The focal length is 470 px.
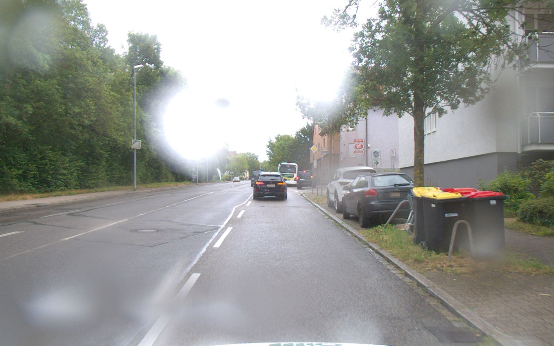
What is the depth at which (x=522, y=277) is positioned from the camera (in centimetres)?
652

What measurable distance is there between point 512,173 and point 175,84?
47.2 metres

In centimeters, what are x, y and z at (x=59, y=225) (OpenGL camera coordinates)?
(-584, -139, -1227)

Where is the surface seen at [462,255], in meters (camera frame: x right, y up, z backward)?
(3.09, -1.39, -7.94)

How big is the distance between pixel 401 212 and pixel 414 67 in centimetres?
442

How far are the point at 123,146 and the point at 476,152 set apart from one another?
112 feet

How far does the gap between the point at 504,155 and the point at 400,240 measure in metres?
9.46

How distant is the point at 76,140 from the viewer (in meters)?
34.4

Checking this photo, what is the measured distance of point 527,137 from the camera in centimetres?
1621

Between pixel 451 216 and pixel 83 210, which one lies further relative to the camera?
pixel 83 210

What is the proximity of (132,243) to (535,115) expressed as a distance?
1551cm

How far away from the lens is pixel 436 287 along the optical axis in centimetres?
612

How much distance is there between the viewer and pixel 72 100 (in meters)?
30.9

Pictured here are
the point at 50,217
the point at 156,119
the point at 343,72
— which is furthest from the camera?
the point at 156,119

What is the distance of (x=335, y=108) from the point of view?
2381 cm

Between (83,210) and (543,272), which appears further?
(83,210)

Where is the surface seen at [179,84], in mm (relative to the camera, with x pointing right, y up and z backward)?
(-12707, 10089, -57816)

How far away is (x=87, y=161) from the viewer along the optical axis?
121 feet

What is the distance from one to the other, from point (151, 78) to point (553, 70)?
45446mm

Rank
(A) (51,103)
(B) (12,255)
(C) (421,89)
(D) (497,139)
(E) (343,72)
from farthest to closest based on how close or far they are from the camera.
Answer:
(A) (51,103)
(E) (343,72)
(D) (497,139)
(C) (421,89)
(B) (12,255)

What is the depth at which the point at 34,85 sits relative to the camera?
26.8 meters

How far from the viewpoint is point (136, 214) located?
1526cm
